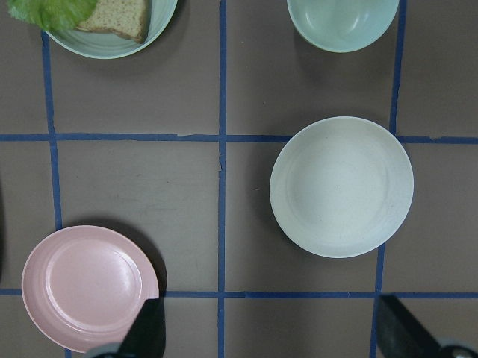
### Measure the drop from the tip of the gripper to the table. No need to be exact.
~350 millimeters

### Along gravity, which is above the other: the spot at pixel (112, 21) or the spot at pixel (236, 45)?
the spot at pixel (112, 21)

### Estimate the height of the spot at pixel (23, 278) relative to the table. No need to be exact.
~18 millimeters

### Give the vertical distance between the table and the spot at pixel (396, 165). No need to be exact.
~19 millimeters

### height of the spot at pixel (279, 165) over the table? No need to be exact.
~20 millimeters

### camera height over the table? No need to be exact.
~499 millimeters

